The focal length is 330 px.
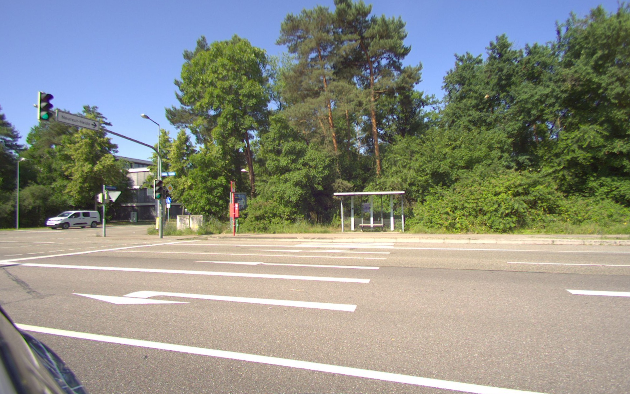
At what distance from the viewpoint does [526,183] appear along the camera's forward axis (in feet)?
56.5

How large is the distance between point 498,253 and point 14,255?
1583cm

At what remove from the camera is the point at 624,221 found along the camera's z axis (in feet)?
56.4

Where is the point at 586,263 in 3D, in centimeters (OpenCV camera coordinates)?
(648, 153, 766)

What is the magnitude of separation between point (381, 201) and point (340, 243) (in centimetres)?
713

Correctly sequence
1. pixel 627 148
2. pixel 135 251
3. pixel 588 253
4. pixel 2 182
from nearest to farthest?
1. pixel 588 253
2. pixel 135 251
3. pixel 627 148
4. pixel 2 182

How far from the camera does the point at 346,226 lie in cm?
2311

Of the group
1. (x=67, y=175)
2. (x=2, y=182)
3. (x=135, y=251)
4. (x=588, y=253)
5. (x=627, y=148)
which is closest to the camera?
(x=588, y=253)

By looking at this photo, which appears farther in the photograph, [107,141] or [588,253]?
[107,141]

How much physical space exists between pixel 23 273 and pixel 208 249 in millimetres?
5720

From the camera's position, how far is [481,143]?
23.0 metres

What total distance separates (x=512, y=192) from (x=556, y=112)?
943 cm

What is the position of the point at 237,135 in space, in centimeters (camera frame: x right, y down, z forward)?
(-661, -530, 2961)

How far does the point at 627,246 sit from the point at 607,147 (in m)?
12.2

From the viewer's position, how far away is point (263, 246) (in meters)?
13.6

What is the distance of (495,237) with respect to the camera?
14.2m

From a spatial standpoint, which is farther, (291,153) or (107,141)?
(107,141)

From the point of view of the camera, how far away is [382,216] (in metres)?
21.0

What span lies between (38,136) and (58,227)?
88.6 ft

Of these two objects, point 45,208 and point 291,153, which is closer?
point 291,153

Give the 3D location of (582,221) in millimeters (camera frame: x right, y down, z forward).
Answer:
(14351, 1293, 17239)

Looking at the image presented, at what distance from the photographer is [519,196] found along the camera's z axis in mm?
17097

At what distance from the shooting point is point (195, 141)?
3444 centimetres
